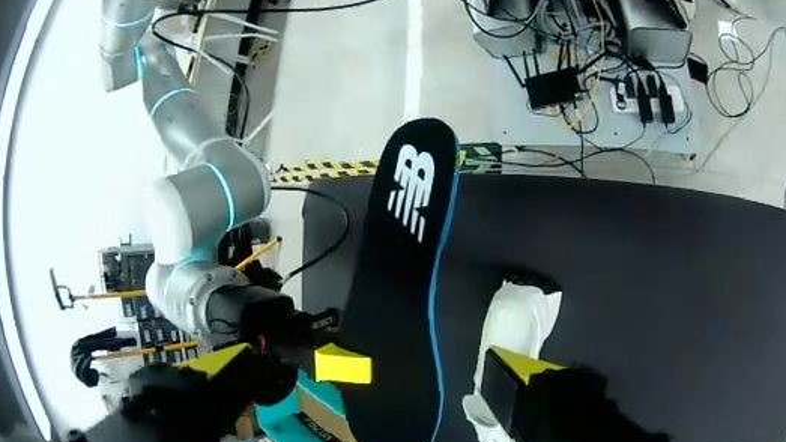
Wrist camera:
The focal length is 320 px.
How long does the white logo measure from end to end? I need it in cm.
4.8
